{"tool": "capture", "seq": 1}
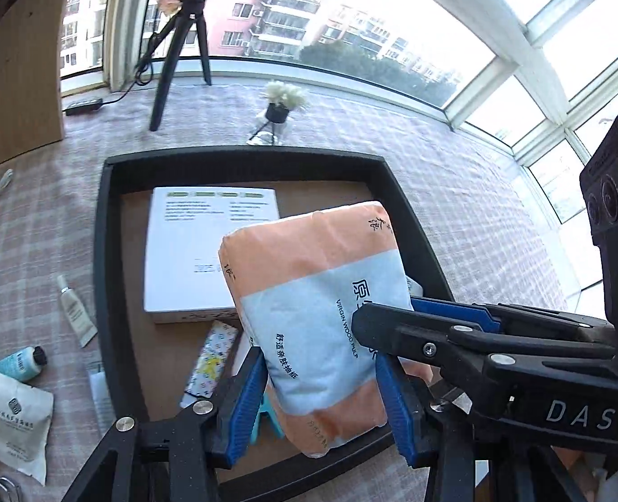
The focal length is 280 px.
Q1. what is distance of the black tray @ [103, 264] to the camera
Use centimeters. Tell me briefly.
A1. Its depth is about 15.3 cm.

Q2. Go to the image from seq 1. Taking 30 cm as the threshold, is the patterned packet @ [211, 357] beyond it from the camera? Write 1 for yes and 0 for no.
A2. 0

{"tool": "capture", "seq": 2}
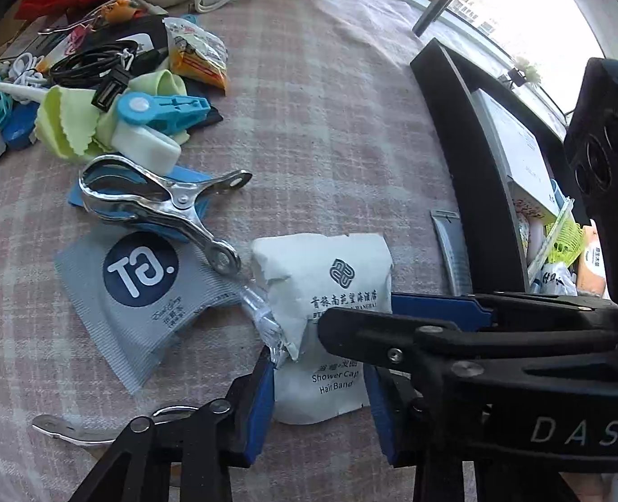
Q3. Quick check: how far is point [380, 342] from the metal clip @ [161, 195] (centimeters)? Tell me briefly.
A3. I get 9.9 cm.

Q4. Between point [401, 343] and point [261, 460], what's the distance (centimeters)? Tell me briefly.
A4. That's roughly 8.7 cm.

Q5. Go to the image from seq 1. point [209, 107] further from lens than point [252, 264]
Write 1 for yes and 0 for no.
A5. 1

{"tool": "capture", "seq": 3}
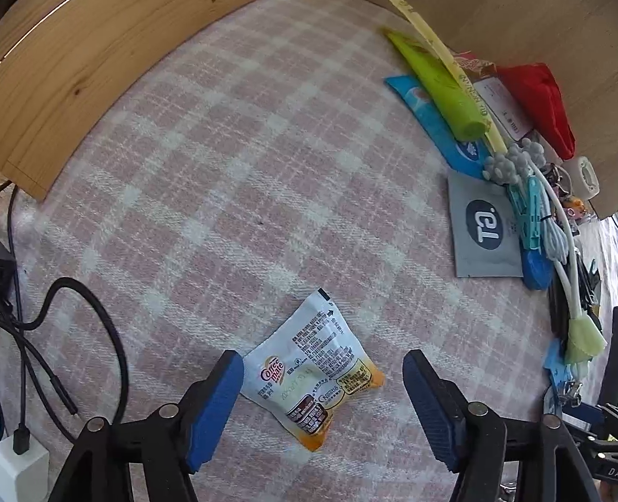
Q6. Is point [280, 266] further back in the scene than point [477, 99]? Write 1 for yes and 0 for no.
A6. 0

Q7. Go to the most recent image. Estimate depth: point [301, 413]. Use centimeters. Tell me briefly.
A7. I'd say 11.1 cm.

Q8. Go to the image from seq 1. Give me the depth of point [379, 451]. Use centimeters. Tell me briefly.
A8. 16.9 cm, roughly.

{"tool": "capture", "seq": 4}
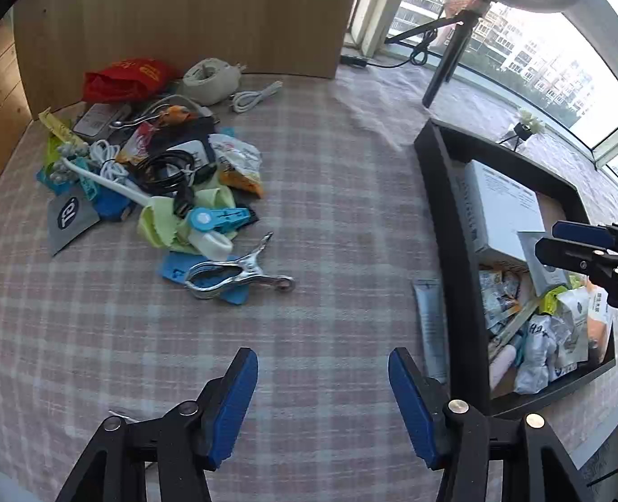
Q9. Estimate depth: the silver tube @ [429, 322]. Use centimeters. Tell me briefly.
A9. Roughly 21.2 cm from the viewpoint.

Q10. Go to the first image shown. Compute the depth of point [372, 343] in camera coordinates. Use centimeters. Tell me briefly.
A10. About 9.4 cm from the camera.

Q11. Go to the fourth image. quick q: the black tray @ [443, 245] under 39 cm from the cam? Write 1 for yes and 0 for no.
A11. 1

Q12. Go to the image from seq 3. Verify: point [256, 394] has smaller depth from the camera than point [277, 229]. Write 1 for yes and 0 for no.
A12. 1

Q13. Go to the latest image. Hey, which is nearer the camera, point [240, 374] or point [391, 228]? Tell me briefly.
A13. That would be point [240, 374].

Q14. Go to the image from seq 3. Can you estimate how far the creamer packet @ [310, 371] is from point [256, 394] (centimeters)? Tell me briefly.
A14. Best guess: 2.7 cm.

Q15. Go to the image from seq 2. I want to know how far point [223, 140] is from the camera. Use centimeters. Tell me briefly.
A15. The camera is 13.1 cm from point [223, 140].

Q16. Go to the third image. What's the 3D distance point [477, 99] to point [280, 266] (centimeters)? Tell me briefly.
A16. My estimate is 19.8 cm.

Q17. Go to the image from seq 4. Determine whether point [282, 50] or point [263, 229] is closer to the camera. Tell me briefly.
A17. It looks like point [263, 229] is nearer.

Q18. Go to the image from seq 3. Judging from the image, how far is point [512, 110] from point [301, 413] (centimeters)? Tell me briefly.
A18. About 30.0 cm.

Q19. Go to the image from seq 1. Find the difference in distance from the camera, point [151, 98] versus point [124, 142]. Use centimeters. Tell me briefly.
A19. About 4.0 cm further away.

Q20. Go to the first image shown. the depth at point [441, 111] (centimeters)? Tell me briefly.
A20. About 70.5 cm.

